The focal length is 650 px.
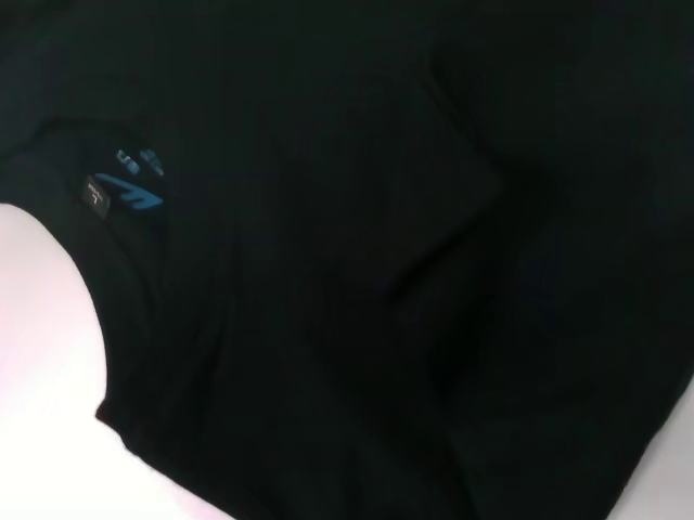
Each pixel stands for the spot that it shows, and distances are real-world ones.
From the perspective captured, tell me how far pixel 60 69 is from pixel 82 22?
0.089 feet

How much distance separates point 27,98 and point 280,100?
15.5 cm

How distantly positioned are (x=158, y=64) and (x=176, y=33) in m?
0.017

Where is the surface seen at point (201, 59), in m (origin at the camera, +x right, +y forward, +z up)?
(-0.069, 0.302, 0.092)

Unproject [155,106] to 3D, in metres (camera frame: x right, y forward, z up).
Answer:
(-0.093, 0.310, 0.073)

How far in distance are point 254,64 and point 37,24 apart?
145mm

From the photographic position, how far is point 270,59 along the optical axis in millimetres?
284

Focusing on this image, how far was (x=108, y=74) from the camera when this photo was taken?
0.326 meters

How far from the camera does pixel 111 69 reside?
1.069 feet

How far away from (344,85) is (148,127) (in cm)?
10.2

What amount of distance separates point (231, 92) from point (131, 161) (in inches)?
2.45

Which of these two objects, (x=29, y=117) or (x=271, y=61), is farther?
(x=29, y=117)

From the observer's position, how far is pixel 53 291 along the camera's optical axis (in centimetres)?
32.9

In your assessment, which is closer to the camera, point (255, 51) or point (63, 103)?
point (255, 51)

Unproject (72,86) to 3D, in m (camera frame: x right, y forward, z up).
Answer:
(-0.142, 0.335, 0.089)

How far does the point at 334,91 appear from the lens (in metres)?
0.272

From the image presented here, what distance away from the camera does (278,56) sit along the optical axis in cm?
28.2

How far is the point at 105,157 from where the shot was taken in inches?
12.62

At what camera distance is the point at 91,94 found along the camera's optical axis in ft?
1.078

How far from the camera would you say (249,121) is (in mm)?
286
